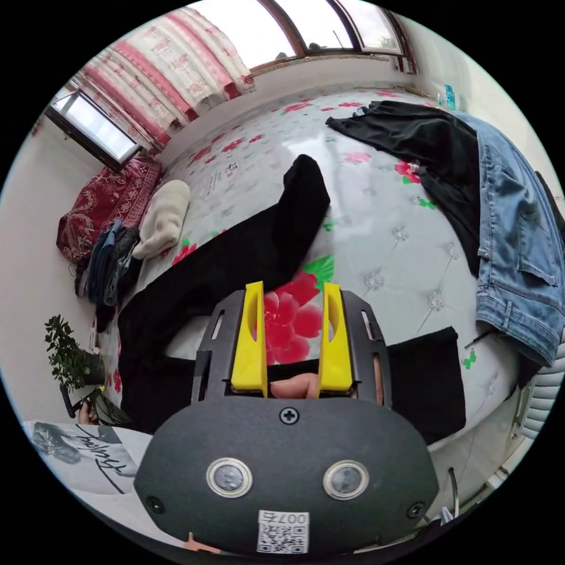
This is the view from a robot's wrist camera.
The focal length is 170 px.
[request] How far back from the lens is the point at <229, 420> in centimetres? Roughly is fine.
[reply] 4
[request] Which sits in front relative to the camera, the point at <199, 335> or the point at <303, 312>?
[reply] point at <303, 312>
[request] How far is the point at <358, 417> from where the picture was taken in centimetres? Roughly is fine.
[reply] 4
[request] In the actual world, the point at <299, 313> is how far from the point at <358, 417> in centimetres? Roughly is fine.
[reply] 26
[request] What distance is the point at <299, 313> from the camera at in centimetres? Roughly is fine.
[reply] 30
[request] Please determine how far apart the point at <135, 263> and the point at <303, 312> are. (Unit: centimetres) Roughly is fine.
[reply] 80
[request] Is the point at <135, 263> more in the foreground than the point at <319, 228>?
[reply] No
